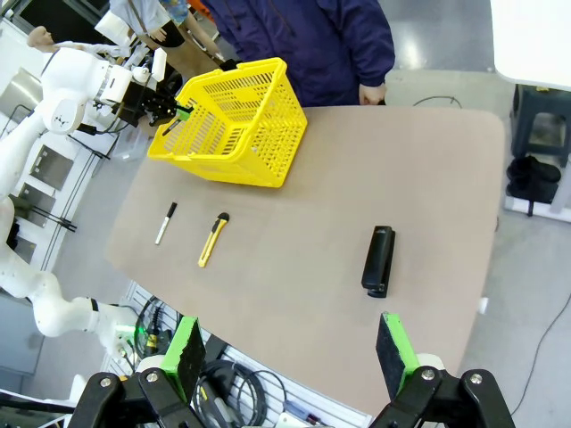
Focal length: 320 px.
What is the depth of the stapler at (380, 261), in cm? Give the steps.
Physical size: about 4.2 cm
Edges: (366, 259), (391, 263)
Apparent size = sqrt((391 - 366)^2 + (263 - 259)^2) = 25 px
Distance = focal length * physical size / apparent size = 320 * 4.2 / 25 = 53.8 cm
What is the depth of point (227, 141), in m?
0.910
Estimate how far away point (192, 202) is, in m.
0.893
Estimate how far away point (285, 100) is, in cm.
65.4
